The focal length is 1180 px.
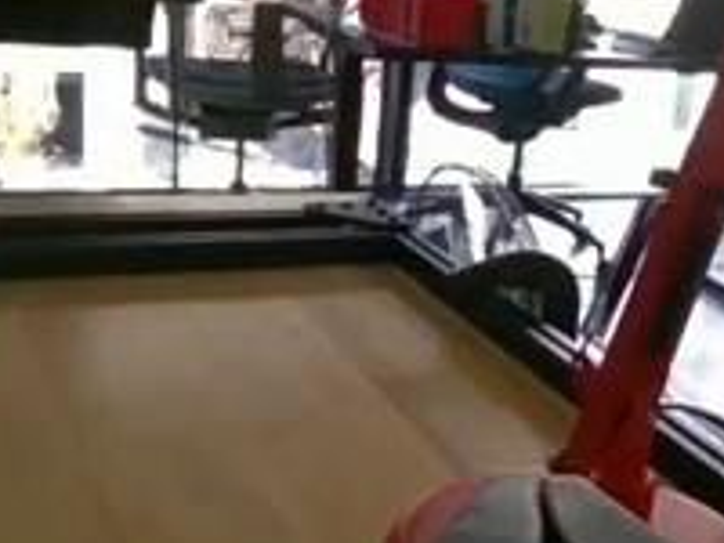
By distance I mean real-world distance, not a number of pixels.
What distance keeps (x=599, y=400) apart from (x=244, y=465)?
0.19 meters

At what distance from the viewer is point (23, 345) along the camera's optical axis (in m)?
0.63

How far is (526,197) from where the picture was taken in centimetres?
355.5

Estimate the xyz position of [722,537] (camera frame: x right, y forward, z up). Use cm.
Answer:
(13.7, 43.1, -10.1)

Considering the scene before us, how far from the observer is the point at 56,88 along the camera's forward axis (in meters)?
3.16

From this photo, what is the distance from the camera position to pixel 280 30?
3205 millimetres

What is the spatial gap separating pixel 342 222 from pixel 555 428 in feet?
1.03

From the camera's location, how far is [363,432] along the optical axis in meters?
0.57

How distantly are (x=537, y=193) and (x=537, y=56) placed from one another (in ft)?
3.65

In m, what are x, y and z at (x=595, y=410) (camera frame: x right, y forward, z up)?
(0.082, 0.405, -0.049)

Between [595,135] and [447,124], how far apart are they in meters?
0.52

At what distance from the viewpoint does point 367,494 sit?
0.51 metres

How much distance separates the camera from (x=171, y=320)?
2.255 feet

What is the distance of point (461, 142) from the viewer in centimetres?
353.6

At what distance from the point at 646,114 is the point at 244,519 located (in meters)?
3.38

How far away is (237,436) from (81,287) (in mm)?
220

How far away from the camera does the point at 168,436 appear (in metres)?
0.55

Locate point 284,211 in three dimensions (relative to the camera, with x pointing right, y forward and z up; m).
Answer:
(-0.055, 0.868, 0.043)
